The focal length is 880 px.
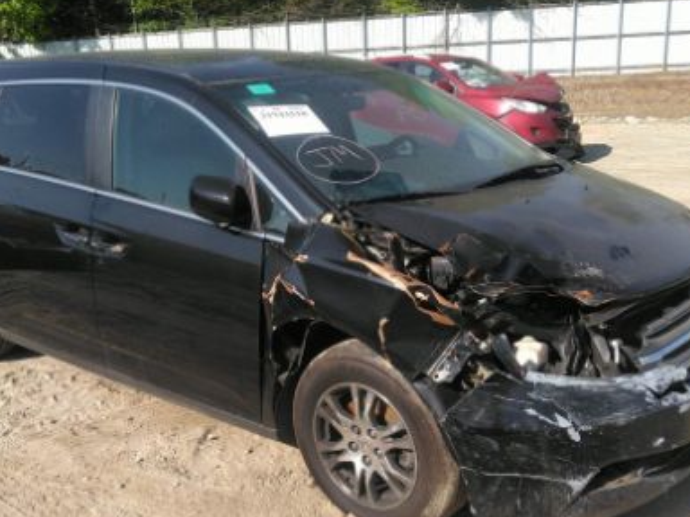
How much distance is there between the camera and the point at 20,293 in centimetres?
480

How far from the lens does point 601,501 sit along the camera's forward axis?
10.4 feet

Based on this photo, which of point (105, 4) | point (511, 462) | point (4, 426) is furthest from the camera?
point (105, 4)

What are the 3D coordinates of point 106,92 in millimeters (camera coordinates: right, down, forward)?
(-1191, -831, 4358)

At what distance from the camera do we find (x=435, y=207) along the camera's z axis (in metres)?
3.75

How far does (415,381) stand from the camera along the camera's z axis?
3.25 metres

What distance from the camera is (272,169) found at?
372cm

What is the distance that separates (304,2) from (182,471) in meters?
37.7

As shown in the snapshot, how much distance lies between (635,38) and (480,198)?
2715 centimetres

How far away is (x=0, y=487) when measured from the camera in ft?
13.3

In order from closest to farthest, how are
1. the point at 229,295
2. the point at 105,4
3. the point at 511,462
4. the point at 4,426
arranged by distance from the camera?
the point at 511,462 → the point at 229,295 → the point at 4,426 → the point at 105,4

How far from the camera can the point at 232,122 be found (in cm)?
387

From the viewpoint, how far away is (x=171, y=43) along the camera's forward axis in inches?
1359

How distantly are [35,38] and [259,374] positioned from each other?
41.8 metres

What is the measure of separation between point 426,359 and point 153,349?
1520mm

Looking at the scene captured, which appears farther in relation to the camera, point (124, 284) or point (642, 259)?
point (124, 284)

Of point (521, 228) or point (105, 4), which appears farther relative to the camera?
point (105, 4)

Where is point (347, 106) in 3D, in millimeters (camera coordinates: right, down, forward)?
(10, -738, 4322)

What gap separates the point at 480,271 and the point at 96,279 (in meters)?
2.02

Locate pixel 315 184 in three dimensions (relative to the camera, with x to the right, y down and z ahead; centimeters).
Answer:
(-13, -31, 370)

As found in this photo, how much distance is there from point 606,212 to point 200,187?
175cm

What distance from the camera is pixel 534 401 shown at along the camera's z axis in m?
3.10

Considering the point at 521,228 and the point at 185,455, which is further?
the point at 185,455
